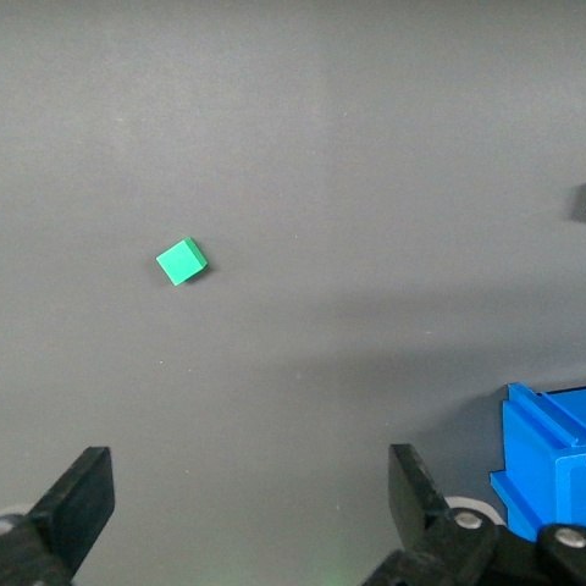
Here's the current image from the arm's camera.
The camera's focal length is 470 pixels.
Query: Side offset from my fingertips to the green cube? Roughly is fine.
Result: 0.09 metres to the left
Query: Tell me whether the jaws would still fall short of the green cube once pushed 0.2 metres along their axis.
Result: Yes
Query: In the wrist-mounted camera's frame, is an up or a down shift needed to point at the green cube?
Result: Up
